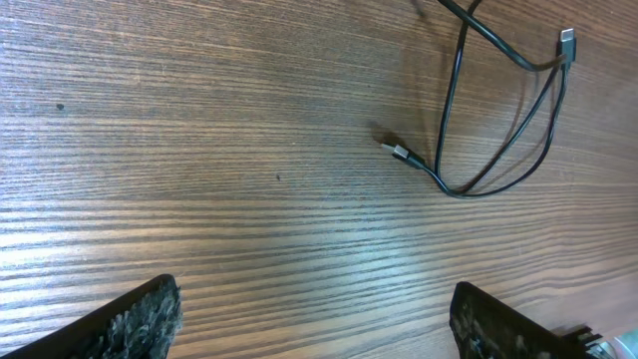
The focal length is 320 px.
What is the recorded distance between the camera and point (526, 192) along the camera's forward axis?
0.281 m

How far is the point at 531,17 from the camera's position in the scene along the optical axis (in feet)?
0.696

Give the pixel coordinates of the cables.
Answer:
(446, 119)

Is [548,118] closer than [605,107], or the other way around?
[548,118]

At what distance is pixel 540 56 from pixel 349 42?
15.6 centimetres

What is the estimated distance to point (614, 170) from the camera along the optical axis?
33.2 centimetres

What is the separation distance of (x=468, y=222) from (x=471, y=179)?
0.039 m

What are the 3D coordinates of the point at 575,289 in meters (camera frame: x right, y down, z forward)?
(0.321, 0.137, 0.402)

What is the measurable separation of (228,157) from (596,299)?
0.542 meters

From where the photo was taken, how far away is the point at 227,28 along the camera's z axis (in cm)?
14.2

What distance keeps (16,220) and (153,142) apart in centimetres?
6.4

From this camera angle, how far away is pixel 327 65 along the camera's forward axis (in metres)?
0.167

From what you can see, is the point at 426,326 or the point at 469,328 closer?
the point at 469,328

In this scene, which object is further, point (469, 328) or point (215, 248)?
point (215, 248)

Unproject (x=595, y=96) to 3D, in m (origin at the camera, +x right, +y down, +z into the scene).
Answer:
(0.235, -0.072, 0.272)

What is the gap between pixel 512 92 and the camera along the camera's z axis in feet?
0.753

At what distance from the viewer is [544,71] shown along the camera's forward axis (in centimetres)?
23.5

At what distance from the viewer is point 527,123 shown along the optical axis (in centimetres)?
24.6
